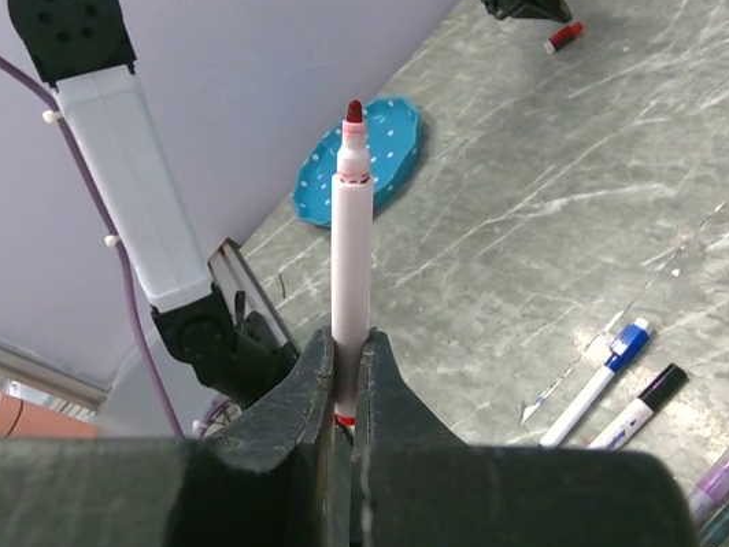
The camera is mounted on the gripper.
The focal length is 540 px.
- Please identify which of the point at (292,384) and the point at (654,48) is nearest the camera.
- the point at (292,384)
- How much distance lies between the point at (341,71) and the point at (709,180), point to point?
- About 0.522 m apart.
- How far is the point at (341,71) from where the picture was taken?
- The depth is 0.763 m.
